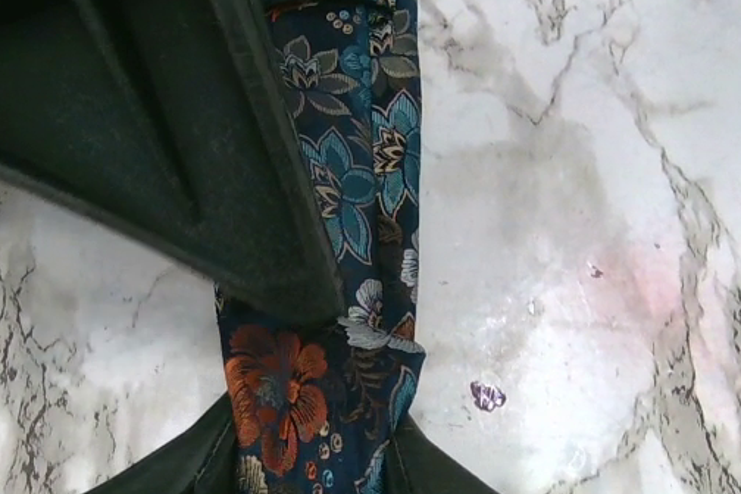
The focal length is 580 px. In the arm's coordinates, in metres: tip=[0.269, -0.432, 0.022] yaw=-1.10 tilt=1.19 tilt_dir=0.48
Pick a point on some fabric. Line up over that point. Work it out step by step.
Fabric: pixel (324, 393)
Spot straight below the gripper: (317, 407)
Gap right in the picture ≈ 0.004 m
Gap up in the picture ≈ -0.004 m
Picture right, in the arm's axes = (cos(yaw), sin(yaw)) = (cos(-1.10), sin(-1.10)) = (0.454, -0.891)
Picture up, in the arm's axes = (-sin(yaw), cos(yaw)) = (0.891, 0.454)
Move = gap right × picture right + gap up × picture up = 0.004 × (0.454, -0.891) + (-0.004) × (0.891, 0.454) = (-0.002, -0.005) m
Target = tip + move = (0.269, -0.432) + (-0.002, -0.005) = (0.267, -0.437) m
Distance to move = √((-0.002)² + (-0.005)²) = 0.005 m
Already lined up (within 0.02 m)? 0.005 < 0.02, so yes
